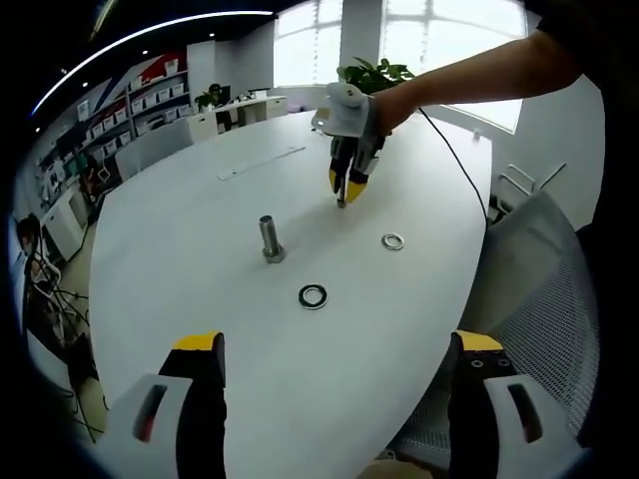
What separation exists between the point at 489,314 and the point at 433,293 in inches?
3.62

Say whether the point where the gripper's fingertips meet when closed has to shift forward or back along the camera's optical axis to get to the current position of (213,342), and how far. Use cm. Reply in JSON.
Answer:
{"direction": "back", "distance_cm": 3.3}

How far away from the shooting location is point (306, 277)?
0.882ft

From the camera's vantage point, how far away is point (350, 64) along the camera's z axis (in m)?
2.240

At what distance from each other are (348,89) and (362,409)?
0.344 m

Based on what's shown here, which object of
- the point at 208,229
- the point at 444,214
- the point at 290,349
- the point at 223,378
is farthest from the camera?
the point at 444,214

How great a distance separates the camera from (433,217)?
376 millimetres

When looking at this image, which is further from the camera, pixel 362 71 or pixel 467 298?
pixel 362 71

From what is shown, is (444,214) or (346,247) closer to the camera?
(346,247)

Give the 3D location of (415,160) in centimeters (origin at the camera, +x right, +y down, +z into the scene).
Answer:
(27.1, -27.0, 60.3)

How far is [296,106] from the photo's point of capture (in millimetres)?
3081

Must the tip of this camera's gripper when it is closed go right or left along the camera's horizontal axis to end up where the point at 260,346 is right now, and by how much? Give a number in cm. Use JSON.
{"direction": "left", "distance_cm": 8.0}

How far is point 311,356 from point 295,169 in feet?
1.466

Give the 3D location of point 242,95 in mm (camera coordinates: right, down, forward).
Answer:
(-1526, -2545, 2705)

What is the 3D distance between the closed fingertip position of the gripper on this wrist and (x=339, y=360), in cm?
9.8

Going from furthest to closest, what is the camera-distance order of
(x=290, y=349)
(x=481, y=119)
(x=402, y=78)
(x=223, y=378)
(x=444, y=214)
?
(x=481, y=119), (x=402, y=78), (x=444, y=214), (x=290, y=349), (x=223, y=378)

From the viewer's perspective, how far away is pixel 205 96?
205.5cm

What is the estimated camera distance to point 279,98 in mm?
2629

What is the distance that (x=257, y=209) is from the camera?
380mm

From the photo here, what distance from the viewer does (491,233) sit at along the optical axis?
0.340 meters

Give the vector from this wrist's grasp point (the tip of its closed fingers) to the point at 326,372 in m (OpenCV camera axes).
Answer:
(-0.008, 0.070, 0.067)

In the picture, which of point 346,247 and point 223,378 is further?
point 346,247

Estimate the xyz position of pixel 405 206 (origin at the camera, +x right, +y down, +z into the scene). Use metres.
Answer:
(0.148, -0.076, 0.397)

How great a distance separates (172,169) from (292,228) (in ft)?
2.096

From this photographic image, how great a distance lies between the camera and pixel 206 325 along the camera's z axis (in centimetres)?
20.9

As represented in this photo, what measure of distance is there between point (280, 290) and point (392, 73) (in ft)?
3.078

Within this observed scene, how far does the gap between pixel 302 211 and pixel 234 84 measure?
17.351 ft
